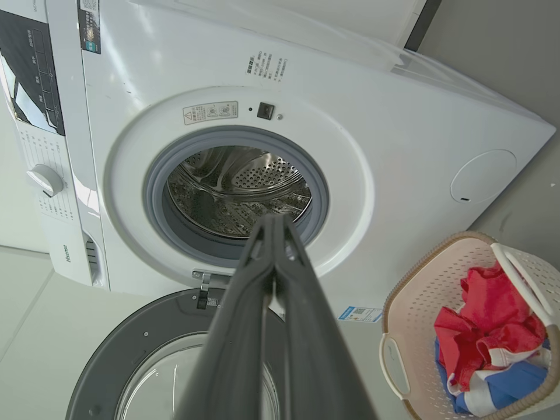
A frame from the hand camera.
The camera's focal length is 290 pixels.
<question>What depth does the camera see the point at <423, 222> at? Tell me briefly.</question>
<answer>It's about 56.6 cm away.</answer>
<question>What's the 3D distance the point at <182, 289> to the point at <170, 224>? Tell me briefly.</question>
<answer>Just about 18.2 cm.</answer>
<question>What is the direct line distance between the point at <175, 307> and the point at <7, 207>? Tell me briefly.</question>
<answer>About 103.4 cm.</answer>
<question>What's the distance from my viewpoint to the point at <175, 307>? Tell me briefly.</question>
<answer>Around 60.4 cm.</answer>
<question>Verify: the point at <354, 94> has smaller depth from the camera than the point at <170, 224>. Yes or no?</question>
<answer>Yes</answer>
<question>The point at <7, 207> or the point at <182, 289>: which one is nearer the camera? Tell me briefly.</question>
<answer>That's the point at <182, 289>.</answer>
